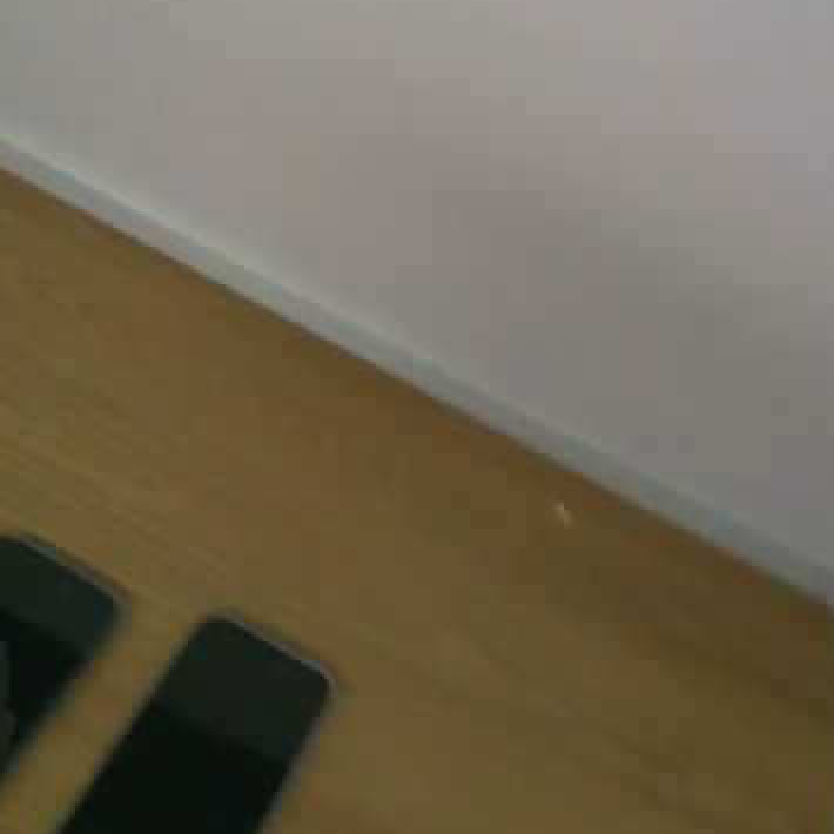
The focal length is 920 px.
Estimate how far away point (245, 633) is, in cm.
40.9
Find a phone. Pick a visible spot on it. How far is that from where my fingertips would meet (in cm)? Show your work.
Where the fingertips would meet: pixel (440, 641), depth ≈ 9.6 cm
Phone: pixel (175, 809), depth ≈ 35.9 cm
Ahead = object depth − fingertip depth = 35.9 − 9.6 = 26.3 cm
Right of the fingertips ≈ -10.3 cm
Down from the fingertips ≈ 15.7 cm
Straight-line distance = √(ahead² + right² + down²) = √(26.3² + (-10.3)² + 15.7²) = 32.3 cm
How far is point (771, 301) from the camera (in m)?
0.456
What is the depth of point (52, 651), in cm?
38.0
